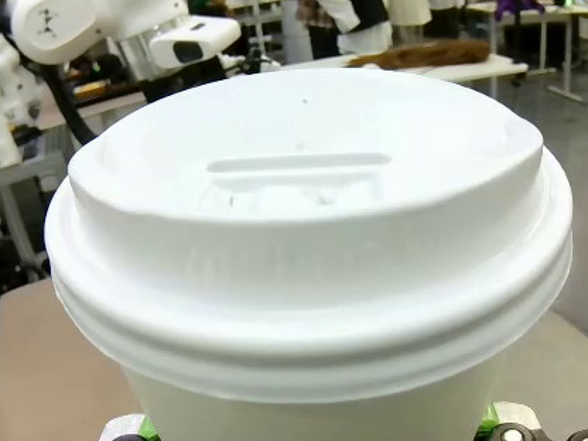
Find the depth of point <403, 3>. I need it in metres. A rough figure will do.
~3.1m
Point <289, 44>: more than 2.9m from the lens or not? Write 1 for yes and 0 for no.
1
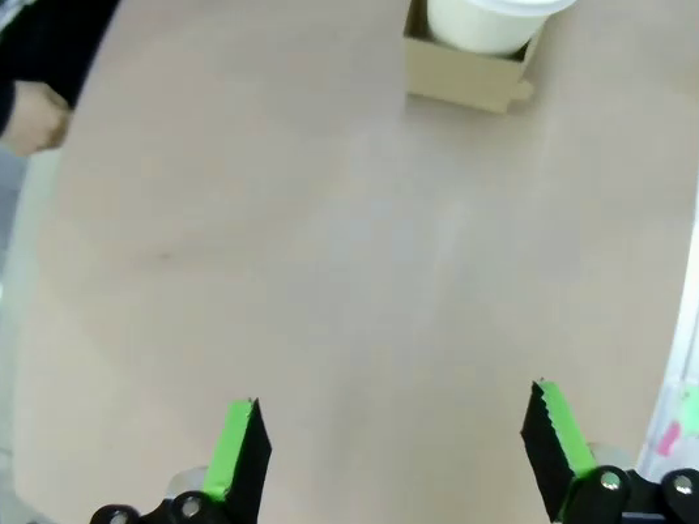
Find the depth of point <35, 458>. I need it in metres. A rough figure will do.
~0.4m
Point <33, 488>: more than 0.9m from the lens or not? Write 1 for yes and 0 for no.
0
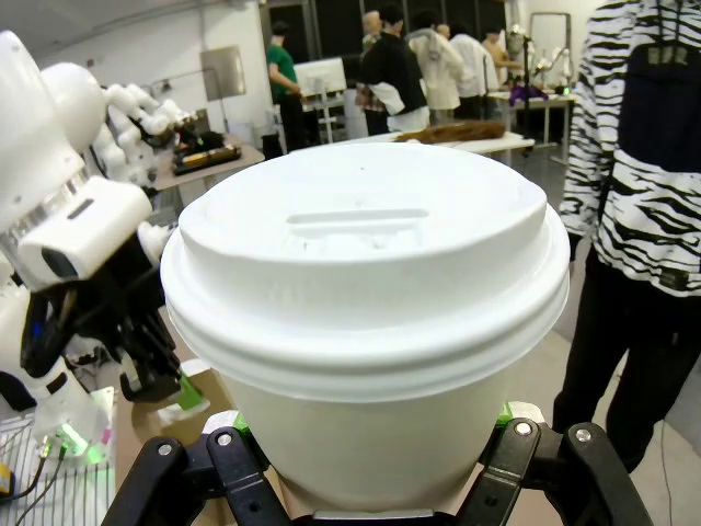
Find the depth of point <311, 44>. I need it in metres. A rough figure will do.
~5.2m
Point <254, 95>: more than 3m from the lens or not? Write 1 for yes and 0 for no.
1
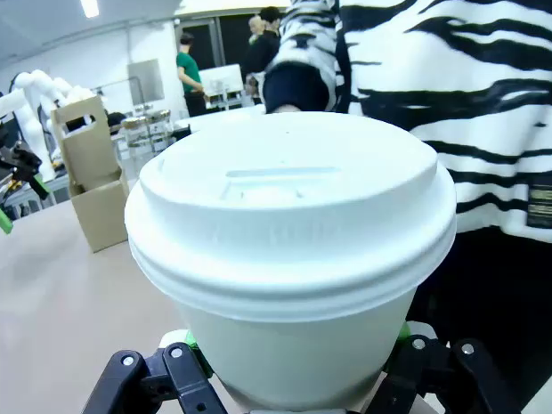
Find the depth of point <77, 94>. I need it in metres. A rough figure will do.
~1.8m
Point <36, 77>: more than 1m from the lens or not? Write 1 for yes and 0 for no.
1
